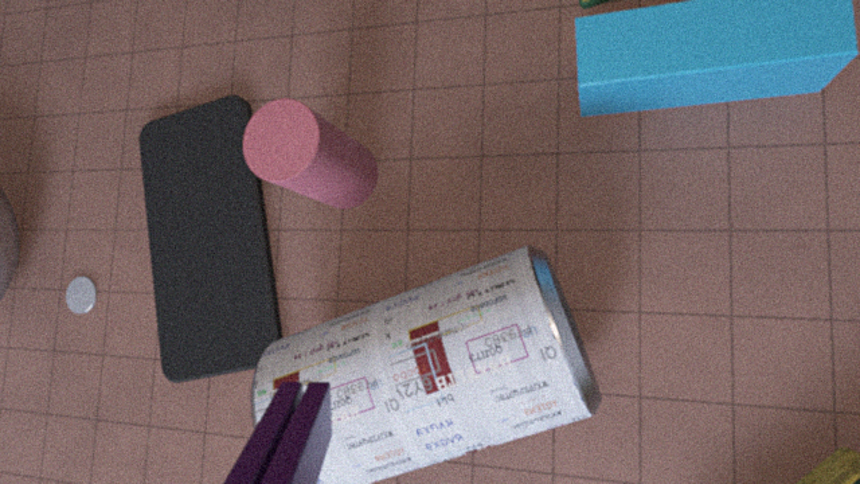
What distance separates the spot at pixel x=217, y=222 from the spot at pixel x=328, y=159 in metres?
0.095

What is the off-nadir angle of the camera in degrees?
17

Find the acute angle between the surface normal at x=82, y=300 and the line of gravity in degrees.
0

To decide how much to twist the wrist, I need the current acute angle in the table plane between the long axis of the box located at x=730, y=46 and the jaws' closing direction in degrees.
1

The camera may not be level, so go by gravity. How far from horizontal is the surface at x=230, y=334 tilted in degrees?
0

